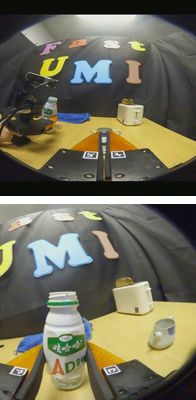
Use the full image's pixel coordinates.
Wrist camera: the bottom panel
How far are the table at <130, 336> and point <111, 261> from each other in metres? Leave out the unit. -> 0.581
In this image, which is closer: the table at <130, 336> or point <111, 261>? -> table at <130, 336>
What depth would a depth sensor at the camera report for point <40, 242> in metres? Leave out the unit. -> 0.458
